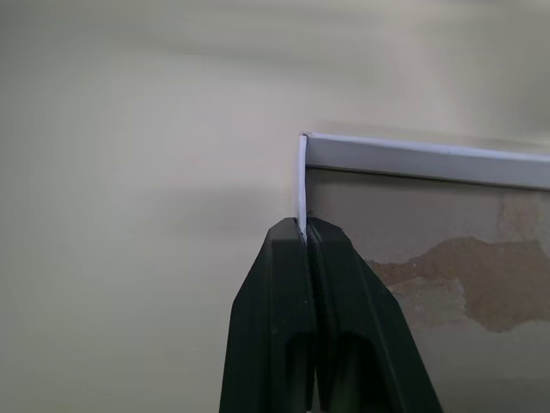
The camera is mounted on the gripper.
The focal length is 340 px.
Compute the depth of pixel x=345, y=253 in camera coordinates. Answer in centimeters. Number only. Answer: 7.1
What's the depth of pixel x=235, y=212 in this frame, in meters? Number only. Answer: 0.111
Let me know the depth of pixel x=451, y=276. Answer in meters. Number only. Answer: 0.104
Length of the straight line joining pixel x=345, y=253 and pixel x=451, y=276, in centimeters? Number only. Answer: 5.3
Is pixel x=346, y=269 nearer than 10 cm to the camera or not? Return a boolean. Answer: True
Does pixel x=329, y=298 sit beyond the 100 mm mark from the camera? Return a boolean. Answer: False
